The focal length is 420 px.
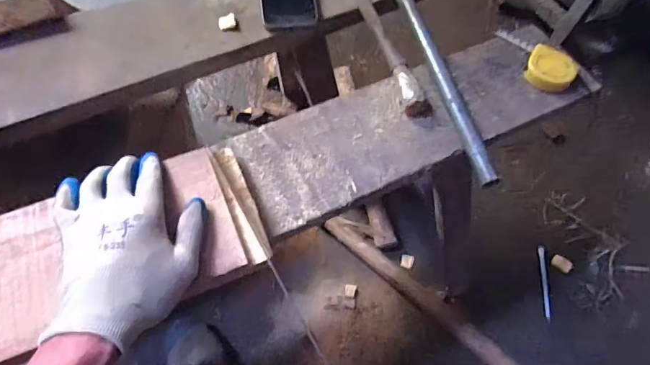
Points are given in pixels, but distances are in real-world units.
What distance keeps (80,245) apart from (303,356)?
0.56 meters

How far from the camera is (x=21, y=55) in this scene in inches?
20.72

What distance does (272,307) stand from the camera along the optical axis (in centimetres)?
84.1

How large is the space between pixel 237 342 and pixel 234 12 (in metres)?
0.58

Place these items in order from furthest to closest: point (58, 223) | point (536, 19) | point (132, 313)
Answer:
point (536, 19) > point (58, 223) > point (132, 313)

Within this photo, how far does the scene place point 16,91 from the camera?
503 mm

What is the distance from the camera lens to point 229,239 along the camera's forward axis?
1.291ft

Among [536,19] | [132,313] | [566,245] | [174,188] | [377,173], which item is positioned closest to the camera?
[132,313]

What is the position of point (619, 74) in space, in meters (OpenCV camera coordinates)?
(0.744, -0.274, 1.056)

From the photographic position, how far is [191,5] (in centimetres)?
57.2

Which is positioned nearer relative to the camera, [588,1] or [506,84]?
[506,84]

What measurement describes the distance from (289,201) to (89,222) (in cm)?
18.5

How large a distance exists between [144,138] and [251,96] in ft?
1.83

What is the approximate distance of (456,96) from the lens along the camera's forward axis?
500 mm

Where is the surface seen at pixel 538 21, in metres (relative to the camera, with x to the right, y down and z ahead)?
(0.599, -0.450, 1.164)

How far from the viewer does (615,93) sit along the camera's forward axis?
1056 mm

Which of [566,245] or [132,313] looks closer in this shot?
[132,313]

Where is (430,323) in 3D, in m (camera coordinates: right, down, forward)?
(0.212, 0.282, 0.859)

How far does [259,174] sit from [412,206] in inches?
20.45

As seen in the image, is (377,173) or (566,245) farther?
(566,245)

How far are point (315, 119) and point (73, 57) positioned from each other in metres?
0.31

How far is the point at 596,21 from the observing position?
1.03 m

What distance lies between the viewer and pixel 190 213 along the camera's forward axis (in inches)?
14.89
